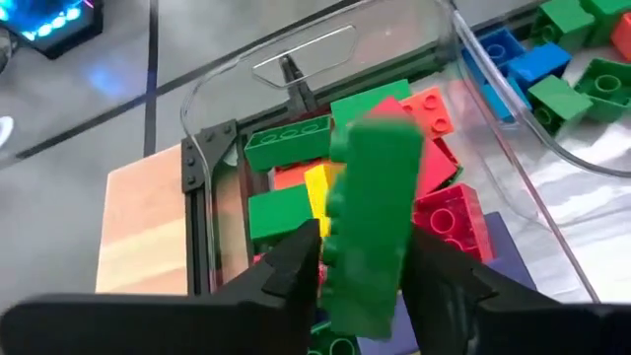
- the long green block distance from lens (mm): 80
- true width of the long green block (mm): 20
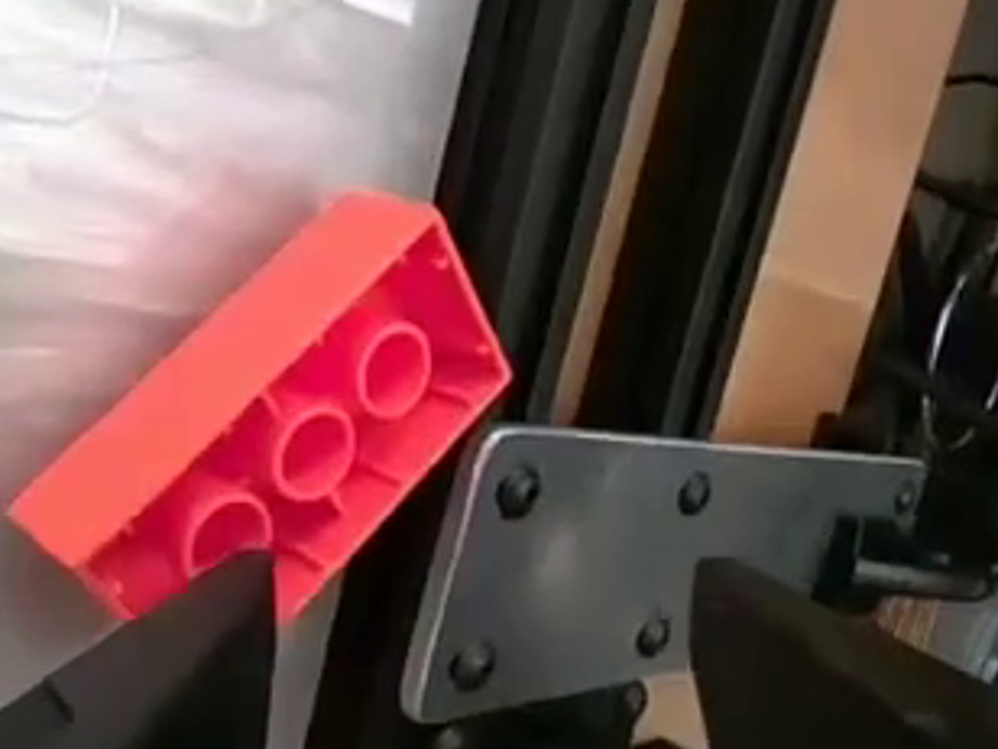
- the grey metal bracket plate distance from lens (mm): 213
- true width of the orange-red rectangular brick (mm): 39
